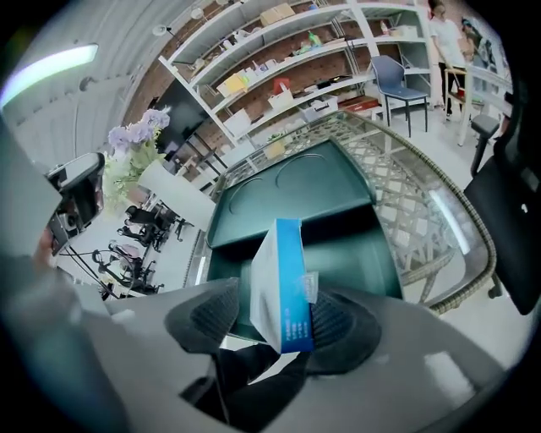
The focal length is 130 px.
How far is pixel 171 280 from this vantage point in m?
1.689

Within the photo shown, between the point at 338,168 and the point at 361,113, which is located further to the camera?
the point at 361,113

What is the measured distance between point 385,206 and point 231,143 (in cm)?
253.2

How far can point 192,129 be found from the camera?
1395mm

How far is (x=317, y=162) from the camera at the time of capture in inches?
6.83

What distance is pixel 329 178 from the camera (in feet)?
0.486

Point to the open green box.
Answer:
(347,245)

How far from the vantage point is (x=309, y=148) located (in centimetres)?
20.0

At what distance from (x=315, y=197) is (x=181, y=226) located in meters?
2.660

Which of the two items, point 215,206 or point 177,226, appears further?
point 177,226

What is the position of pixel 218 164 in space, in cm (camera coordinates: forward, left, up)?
(240.8, 106.7, 107.1)

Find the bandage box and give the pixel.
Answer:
(283, 287)

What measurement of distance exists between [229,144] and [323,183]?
98.71 inches

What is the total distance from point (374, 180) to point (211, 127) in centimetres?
252.1

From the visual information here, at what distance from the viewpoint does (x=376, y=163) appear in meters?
0.208

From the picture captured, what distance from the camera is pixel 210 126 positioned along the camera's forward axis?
182.1 cm

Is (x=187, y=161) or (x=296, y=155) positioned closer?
(x=296, y=155)

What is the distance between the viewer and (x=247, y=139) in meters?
1.965

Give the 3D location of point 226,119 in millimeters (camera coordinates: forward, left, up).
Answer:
(1681, 705, 1544)
